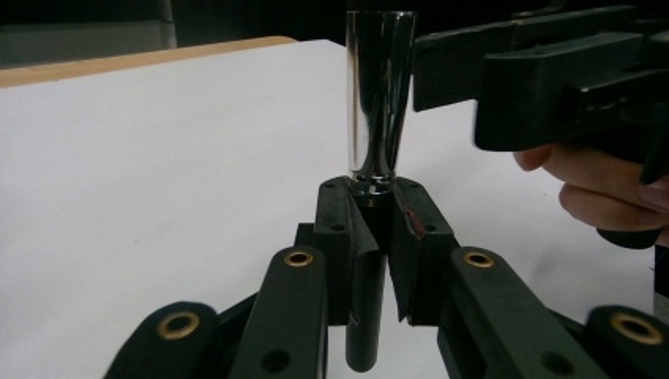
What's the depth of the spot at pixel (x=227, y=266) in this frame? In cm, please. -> About 19.3cm
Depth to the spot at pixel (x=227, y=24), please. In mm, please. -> About 1782mm
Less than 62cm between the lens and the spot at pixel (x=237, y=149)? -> Yes
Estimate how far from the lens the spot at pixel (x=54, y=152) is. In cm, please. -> About 24.5cm
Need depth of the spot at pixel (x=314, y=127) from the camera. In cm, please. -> About 33.7cm
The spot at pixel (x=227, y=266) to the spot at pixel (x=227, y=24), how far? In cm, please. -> About 189.8cm
